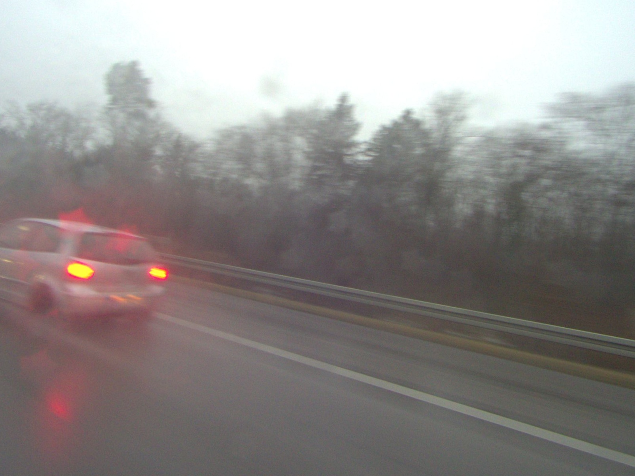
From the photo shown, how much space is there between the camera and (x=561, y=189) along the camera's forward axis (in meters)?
34.6

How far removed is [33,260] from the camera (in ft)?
16.8

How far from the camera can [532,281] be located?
12.0m

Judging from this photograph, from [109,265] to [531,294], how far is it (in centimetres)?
1134

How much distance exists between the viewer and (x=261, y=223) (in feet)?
104

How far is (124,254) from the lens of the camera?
4.38 m

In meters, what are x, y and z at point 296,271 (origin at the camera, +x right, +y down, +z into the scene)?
(-0.86, 1.29, 15.72)

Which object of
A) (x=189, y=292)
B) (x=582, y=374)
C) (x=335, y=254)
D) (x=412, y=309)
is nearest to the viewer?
(x=189, y=292)

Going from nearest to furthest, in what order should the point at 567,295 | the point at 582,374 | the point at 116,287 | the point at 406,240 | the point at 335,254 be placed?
1. the point at 116,287
2. the point at 582,374
3. the point at 567,295
4. the point at 335,254
5. the point at 406,240

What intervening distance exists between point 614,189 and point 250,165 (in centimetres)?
3378

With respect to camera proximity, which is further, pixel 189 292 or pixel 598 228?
pixel 598 228

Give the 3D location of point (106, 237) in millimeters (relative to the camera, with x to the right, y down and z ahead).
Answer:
(-2574, -3, 4662)

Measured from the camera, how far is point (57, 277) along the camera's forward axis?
4.67 meters

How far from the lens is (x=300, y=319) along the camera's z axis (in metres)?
8.97

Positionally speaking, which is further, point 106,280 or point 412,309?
point 412,309

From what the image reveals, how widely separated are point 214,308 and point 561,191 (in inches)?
1463

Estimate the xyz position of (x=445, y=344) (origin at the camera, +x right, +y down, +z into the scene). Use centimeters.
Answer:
(270, 218, 838)

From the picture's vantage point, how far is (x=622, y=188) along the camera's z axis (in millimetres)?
36609

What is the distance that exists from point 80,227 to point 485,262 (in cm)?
1153

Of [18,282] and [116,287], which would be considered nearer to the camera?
[116,287]

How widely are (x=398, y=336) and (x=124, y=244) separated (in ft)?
20.3

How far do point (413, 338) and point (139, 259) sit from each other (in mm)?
6248

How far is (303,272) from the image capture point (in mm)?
15477
